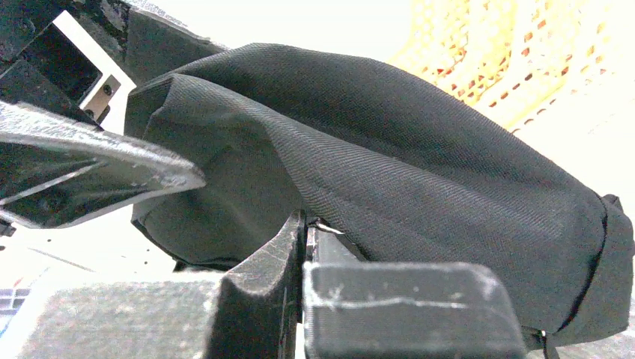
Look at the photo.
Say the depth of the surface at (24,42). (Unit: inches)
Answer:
6in
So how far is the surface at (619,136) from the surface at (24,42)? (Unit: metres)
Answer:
0.58m
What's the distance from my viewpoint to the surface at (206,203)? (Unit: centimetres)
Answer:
19cm
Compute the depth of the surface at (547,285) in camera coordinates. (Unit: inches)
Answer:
6in
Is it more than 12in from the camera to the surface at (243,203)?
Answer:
no
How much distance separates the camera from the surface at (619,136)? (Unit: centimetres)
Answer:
41cm
